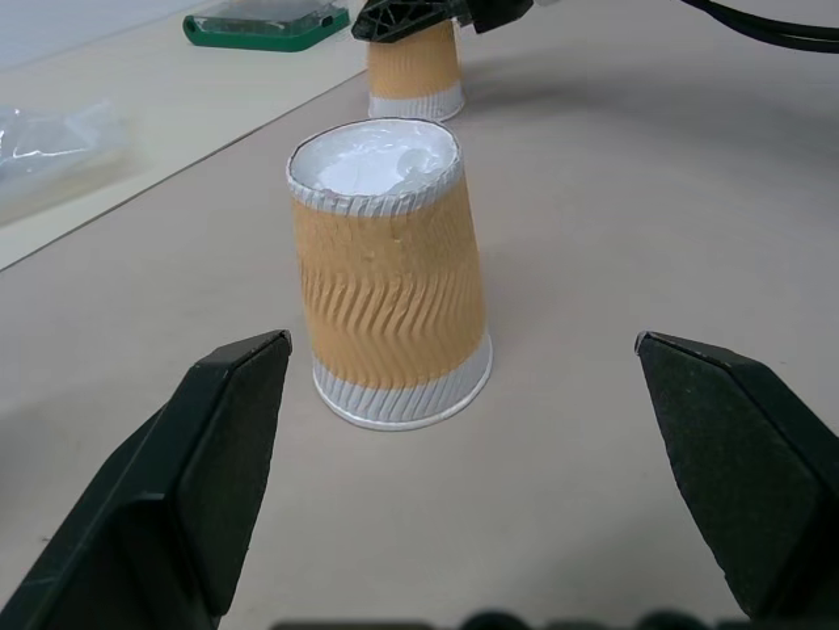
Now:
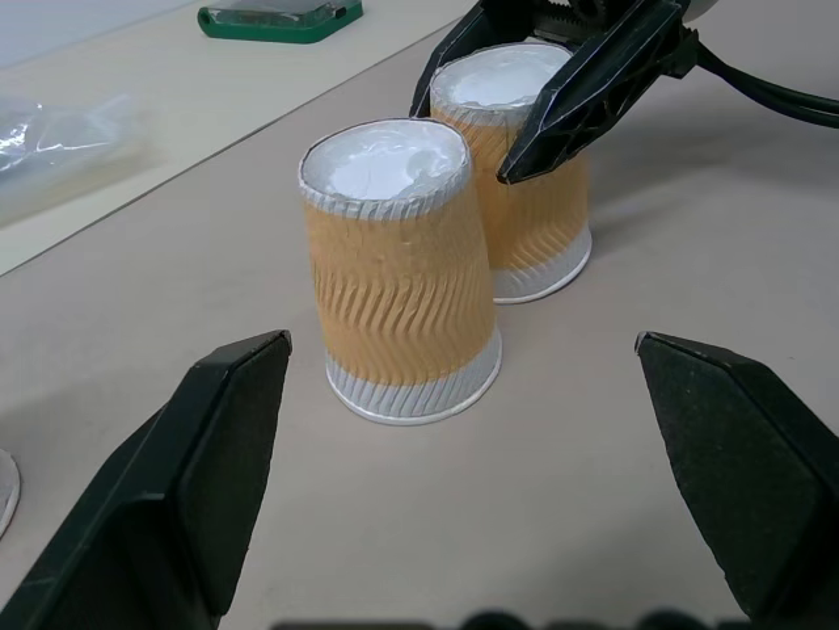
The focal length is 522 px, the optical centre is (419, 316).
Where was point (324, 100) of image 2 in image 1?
[309, 108]
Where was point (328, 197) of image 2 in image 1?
[317, 193]
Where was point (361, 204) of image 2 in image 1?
[350, 200]
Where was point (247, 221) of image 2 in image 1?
[231, 227]
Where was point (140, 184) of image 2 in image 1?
[121, 191]
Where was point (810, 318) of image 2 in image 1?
[799, 317]
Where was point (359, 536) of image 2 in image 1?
[350, 545]
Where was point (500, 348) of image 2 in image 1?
[491, 351]
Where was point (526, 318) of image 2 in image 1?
[516, 320]
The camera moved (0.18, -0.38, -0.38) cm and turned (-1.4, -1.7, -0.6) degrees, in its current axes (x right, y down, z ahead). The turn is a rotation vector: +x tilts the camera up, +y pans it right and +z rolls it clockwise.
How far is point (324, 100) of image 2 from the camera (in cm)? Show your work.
In image 1: (309, 108)
Lens distortion: small
Without the rotation = (309, 108) rotated by (1.4, 1.7, 0.6) degrees = (326, 93)
Parallax in y = 93 - 100 = -7 px, too small to triangulate
Depth ≈ 40.8 cm
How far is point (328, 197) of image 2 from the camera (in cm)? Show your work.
In image 1: (317, 193)
Lens distortion: small
Without the rotation = (317, 193) rotated by (1.4, 1.7, 0.6) degrees = (334, 179)
Parallax in y = 179 - 197 = -18 px
Pixels from centre = 179 - 316 = -137 px
Depth = (focal length · move down - pixels from centre · move ahead) / parallax = (522 · (-0.38) - (-137) · (-0.38)) / (-18) = (-198.36 - 52.06) / (-18) = -250.42 / (-18) = 13.9 cm
